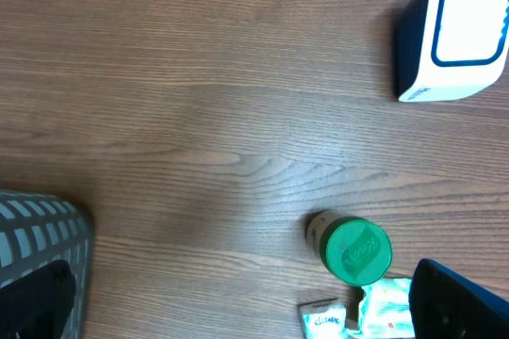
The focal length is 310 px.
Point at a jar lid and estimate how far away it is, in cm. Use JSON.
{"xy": [357, 250], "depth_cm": 29.7}
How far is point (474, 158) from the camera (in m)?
0.376
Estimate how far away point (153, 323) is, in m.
0.388
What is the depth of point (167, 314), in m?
0.387
